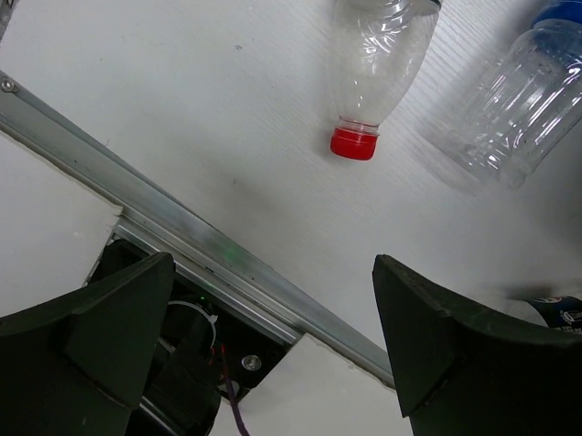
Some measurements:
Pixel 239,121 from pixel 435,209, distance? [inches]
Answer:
That's roughly 7.0 inches.
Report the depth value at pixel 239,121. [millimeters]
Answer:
It's about 290 millimeters away.
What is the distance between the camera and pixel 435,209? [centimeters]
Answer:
Approximately 30.4 centimeters.
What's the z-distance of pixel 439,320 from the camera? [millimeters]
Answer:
Its depth is about 86 millimeters.
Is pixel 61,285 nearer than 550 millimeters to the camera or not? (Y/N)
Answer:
Y.
